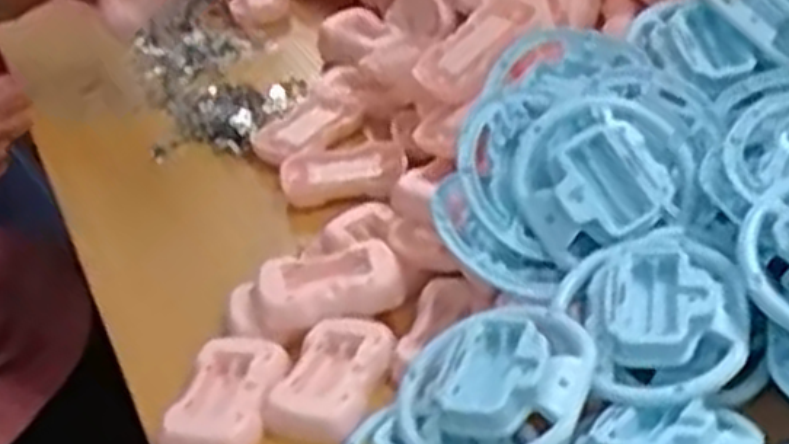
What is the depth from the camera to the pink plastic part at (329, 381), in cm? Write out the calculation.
Edges: (371, 319), (292, 440)
Actual size parallel to the image plane: about 8.0 cm
Apparent size = sqrt((371 - 292)^2 + (440 - 319)^2) = 145 px
Focal length: about 1120 px
Distance = focal length * actual size / apparent size = 1120 * 8.0 / 145 = 61.8 cm
